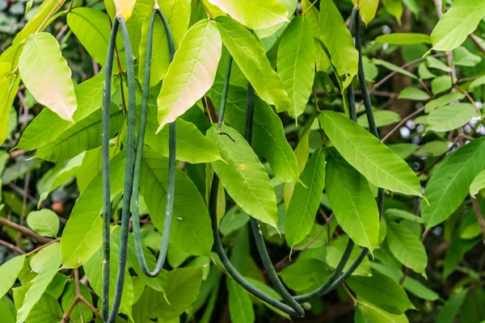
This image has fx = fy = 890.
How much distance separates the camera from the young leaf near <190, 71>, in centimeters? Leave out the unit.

92.5

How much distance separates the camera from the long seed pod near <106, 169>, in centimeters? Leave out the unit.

93.7

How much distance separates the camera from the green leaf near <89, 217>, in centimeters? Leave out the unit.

110.1

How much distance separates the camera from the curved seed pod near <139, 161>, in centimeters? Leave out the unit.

94.7

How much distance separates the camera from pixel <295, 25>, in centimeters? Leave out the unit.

115.7

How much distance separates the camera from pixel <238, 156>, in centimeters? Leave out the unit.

106.0

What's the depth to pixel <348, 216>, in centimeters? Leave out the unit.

115.7

